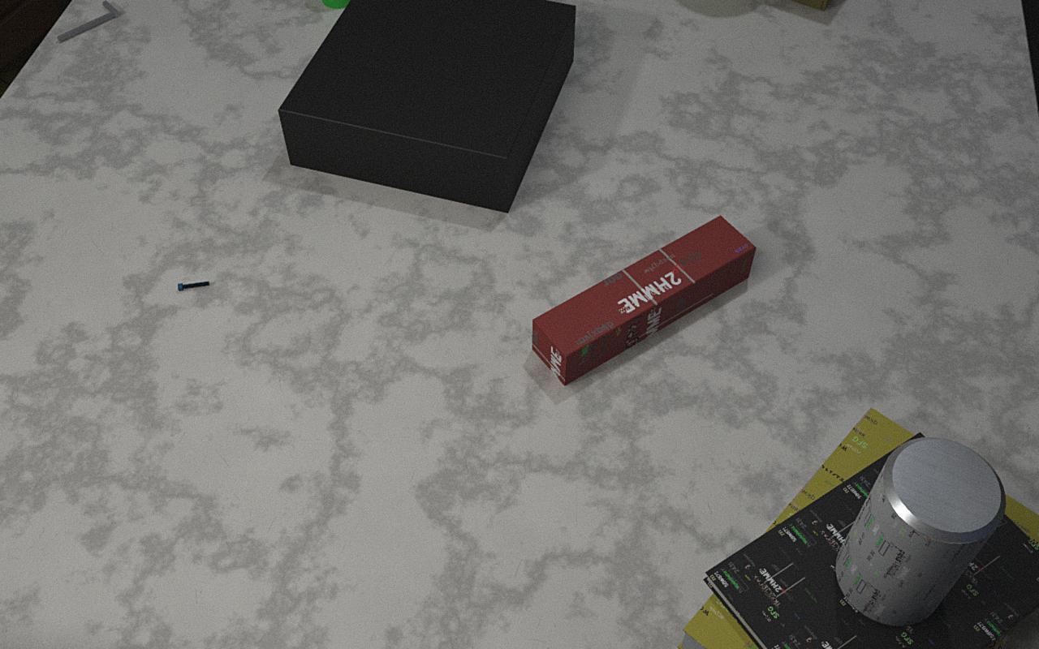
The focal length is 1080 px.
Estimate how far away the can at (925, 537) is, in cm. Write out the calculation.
Real size ~ 6.4 cm
Edge pixels: (869, 495), (965, 567)
Size in pixels = sqrt((965 - 869)**2 + (567 - 495)**2) = 120 px
Depth = focal length * real size / size in pixels = 1080 * 6.4 / 120 = 57.6 cm
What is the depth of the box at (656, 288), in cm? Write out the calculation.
Real size ~ 19.4 cm
Edge pixels: (540, 357), (744, 237)
Size in pixels = sqrt((744 - 540)**2 + (357 - 237)**2) = 237 px
Depth = focal length * real size / size in pixels = 1080 * 19.4 / 237 = 88.4 cm
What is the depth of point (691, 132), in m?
1.005
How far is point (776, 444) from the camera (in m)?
0.799
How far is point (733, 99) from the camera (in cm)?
103.4
